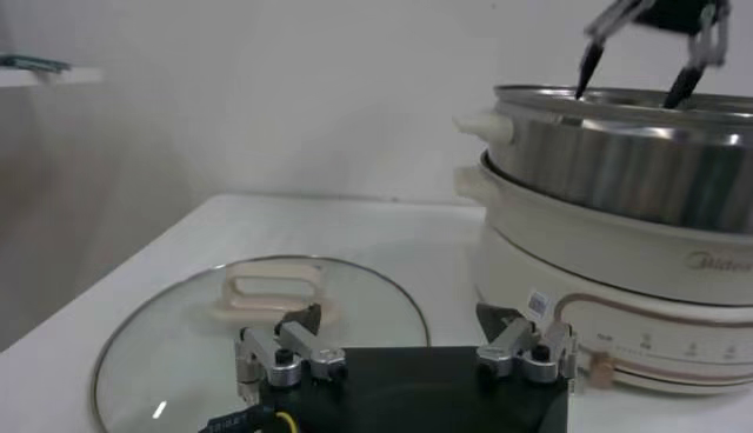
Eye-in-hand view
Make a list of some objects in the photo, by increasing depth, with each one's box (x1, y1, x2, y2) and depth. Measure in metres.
- white electric cooker: [455, 87, 753, 394]; 0.273 m
- glass pot lid: [91, 257, 429, 433]; 0.313 m
- green object: [0, 54, 71, 73]; 0.443 m

